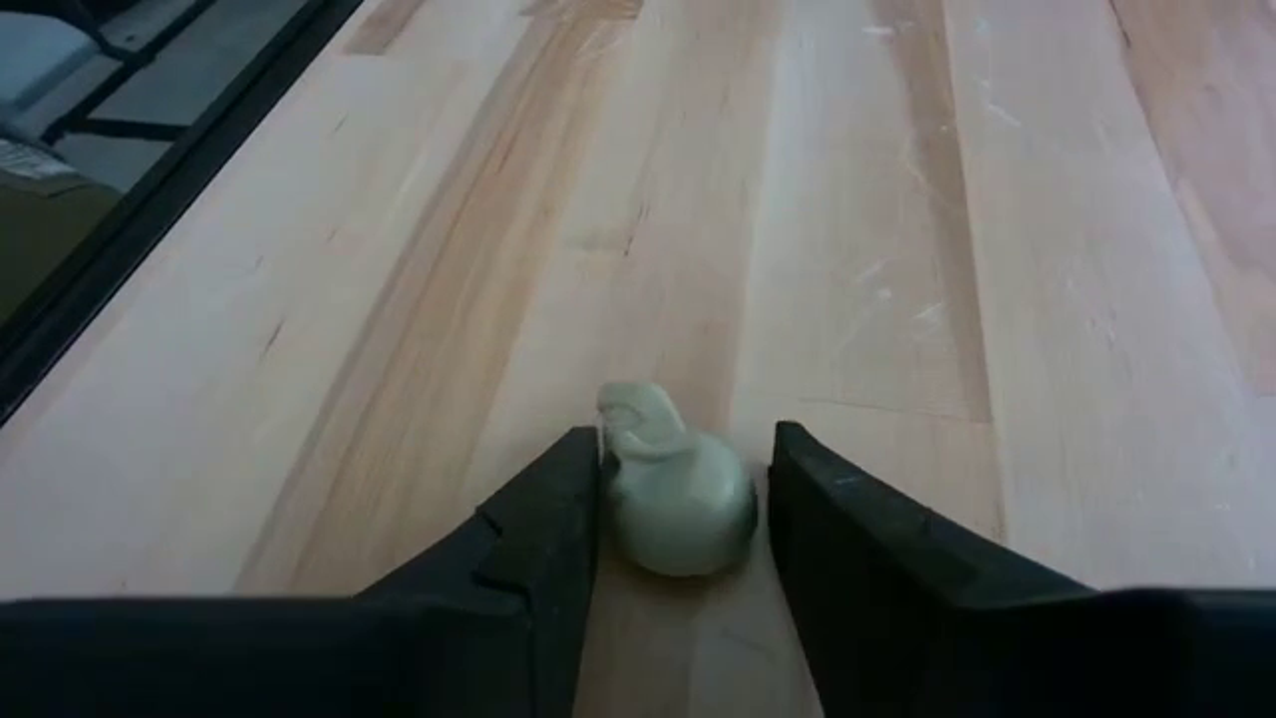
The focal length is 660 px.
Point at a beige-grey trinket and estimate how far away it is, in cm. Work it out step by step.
Pixel: (674, 495)
Opposite edges: (671, 399), (687, 578)
Span in the image = sqrt((687 - 671)**2 + (578 - 399)**2) = 180 px
True span ~ 2.8 cm
Depth = focal length * true span / span in the image = 660 * 2.8 / 180 = 10.3 cm
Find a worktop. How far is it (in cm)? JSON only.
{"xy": [900, 220], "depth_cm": 14.3}
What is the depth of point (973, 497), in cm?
10.6
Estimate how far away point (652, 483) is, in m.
0.098
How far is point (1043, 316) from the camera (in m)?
0.126
